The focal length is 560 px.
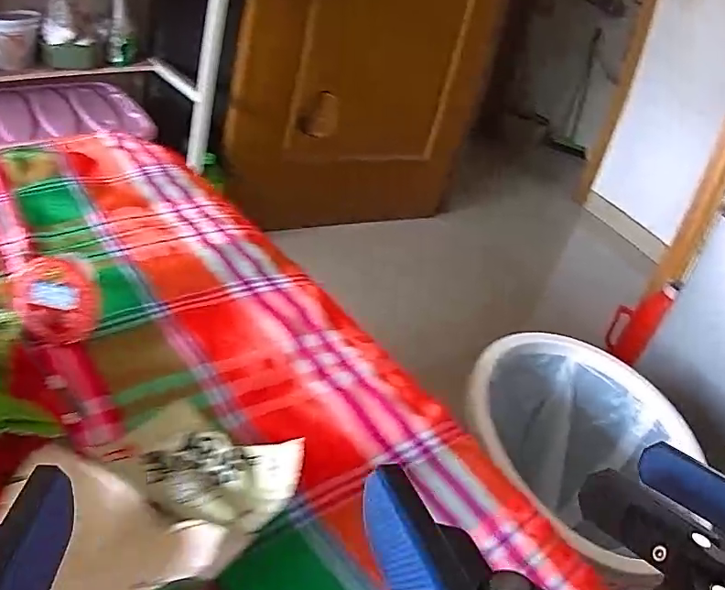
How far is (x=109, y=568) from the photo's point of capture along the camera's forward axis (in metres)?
0.156

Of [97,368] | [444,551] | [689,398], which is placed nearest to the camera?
[444,551]

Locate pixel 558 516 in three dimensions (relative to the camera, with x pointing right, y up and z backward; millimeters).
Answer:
(221, -227, -547)

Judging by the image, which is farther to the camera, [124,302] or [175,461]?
[124,302]

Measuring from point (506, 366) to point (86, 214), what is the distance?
1.169ft

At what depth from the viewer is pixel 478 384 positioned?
0.412m

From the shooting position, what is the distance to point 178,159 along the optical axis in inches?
18.05

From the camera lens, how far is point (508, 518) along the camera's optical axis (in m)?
0.256

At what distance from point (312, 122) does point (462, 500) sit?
3.956 ft

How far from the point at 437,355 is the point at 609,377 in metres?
0.770

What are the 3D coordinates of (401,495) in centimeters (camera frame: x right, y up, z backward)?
(0.9, -3.9, -10.6)

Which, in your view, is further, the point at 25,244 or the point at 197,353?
the point at 25,244

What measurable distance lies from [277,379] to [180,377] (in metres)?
0.050

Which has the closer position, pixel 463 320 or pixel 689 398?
pixel 689 398

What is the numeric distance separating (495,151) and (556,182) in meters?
0.352

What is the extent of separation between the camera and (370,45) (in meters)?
1.299

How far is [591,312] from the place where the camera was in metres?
1.712

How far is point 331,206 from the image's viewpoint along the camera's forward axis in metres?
1.534

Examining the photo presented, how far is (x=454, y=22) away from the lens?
1.409 metres

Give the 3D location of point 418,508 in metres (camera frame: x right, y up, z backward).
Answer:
(0.012, -0.040, -0.102)

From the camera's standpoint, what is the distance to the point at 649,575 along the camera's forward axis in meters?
0.307

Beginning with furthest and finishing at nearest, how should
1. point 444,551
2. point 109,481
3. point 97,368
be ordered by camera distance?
1. point 97,368
2. point 109,481
3. point 444,551

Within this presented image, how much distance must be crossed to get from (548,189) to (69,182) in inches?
100.53
